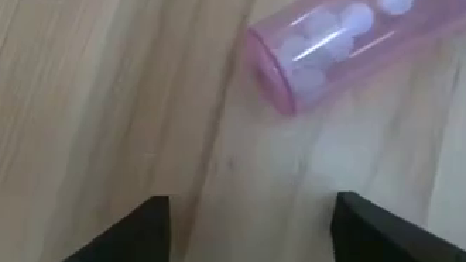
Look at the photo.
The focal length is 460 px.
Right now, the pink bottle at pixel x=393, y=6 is 6 cm from the gripper tips.
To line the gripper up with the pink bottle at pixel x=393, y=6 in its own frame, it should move 3 cm to the right and 5 cm up.
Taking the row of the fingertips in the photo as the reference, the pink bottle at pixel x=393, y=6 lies above it.
